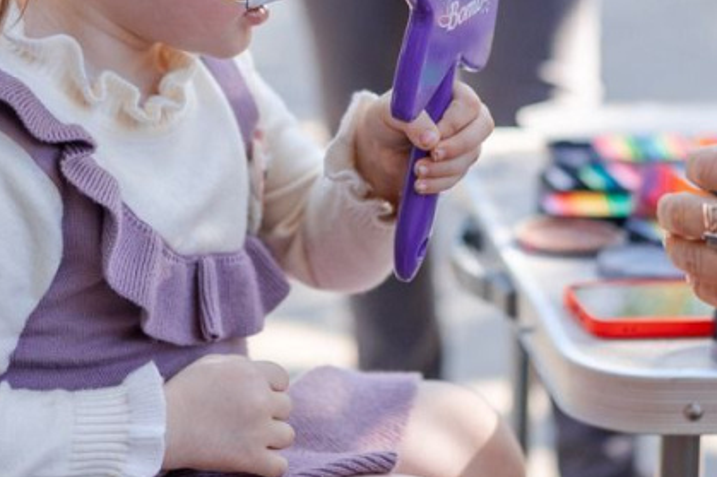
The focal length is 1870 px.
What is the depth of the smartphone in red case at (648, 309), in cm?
177.1
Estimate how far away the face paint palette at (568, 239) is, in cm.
204.1
